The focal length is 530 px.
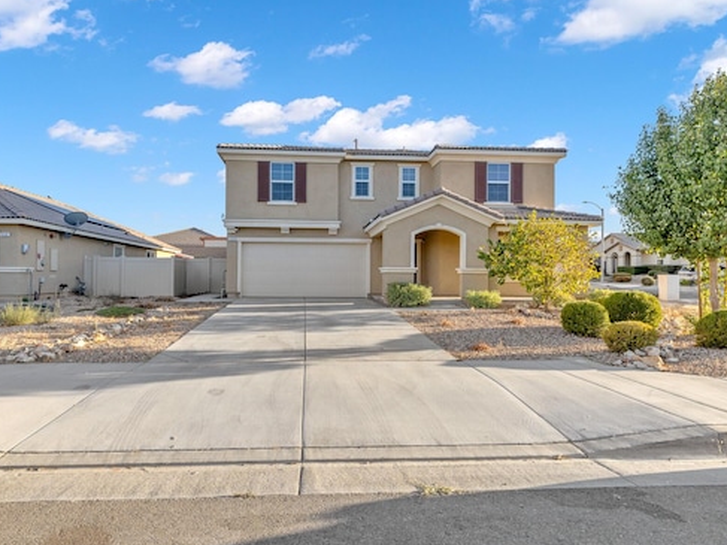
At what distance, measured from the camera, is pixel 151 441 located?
17.1 feet

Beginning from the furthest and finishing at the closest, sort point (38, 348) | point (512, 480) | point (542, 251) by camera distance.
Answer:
point (542, 251)
point (38, 348)
point (512, 480)

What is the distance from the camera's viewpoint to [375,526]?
368cm

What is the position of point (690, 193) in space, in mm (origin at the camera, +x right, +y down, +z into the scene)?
(6262, -1516, 10557)

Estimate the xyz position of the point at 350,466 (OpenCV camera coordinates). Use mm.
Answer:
(-127, 1768, 4804)

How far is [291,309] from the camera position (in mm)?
16544

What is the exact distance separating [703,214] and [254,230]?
15.1 meters

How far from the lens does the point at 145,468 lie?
4682mm

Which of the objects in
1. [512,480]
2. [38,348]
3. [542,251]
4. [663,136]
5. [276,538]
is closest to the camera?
[276,538]

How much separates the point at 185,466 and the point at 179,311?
12.1 meters

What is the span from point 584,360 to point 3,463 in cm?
844

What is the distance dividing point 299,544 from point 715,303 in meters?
11.3

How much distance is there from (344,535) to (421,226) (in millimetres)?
15309

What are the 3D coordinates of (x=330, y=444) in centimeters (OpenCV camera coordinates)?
(-33, 171, 525)

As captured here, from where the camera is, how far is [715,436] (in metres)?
5.52

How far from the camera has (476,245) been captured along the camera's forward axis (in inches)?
726

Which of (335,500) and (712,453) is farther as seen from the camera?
(712,453)

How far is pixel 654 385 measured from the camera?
755 cm

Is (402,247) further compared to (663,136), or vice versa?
(402,247)

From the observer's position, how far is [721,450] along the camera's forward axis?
17.8 feet

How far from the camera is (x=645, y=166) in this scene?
11769mm

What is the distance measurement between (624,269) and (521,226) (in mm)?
46442

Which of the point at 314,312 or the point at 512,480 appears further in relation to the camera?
the point at 314,312
